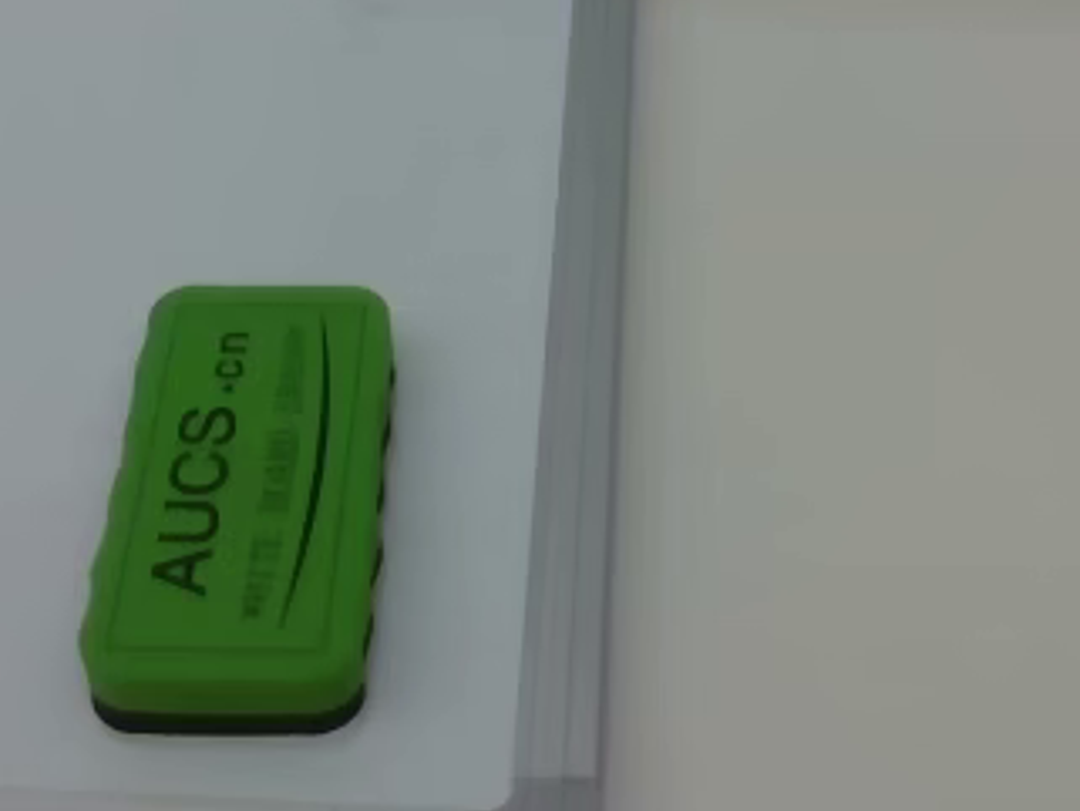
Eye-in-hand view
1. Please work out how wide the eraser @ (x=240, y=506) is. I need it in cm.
5.9
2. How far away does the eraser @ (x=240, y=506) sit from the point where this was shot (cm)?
44.3
